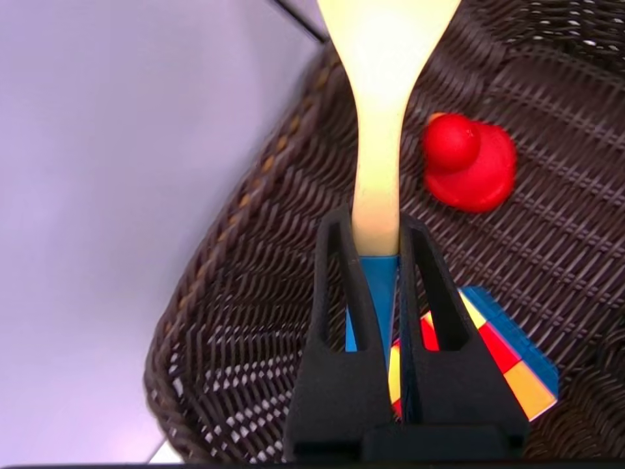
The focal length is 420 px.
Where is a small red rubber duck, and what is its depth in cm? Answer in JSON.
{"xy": [467, 147], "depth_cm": 19.7}
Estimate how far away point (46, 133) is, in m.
0.135
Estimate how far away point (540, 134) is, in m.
0.219
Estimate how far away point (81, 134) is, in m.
0.142
